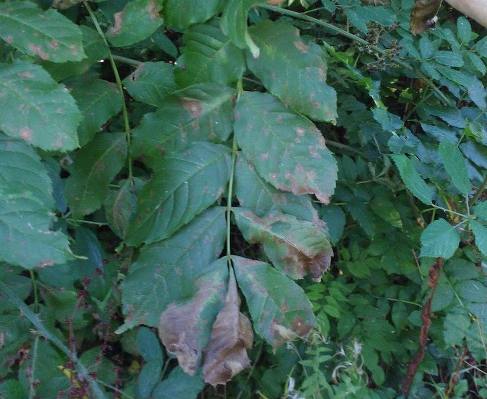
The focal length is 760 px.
Seen from the camera, the leaf with brown blotch @ x=194, y=318 lies at a depth of forty-seven centimetres.
The green leaflet @ x=170, y=269 has a width of four centimetres.
Lengthwise, the green leaflet @ x=170, y=269 comes in at around ten centimetres.
The estimated distance from the green stem @ x=361, y=41 to the green leaflet @ x=170, y=269 is twenty-six centimetres.
Out of the green stem @ x=361, y=41 and the dried curled leaf @ x=228, y=340, the one further from the camera is the green stem.
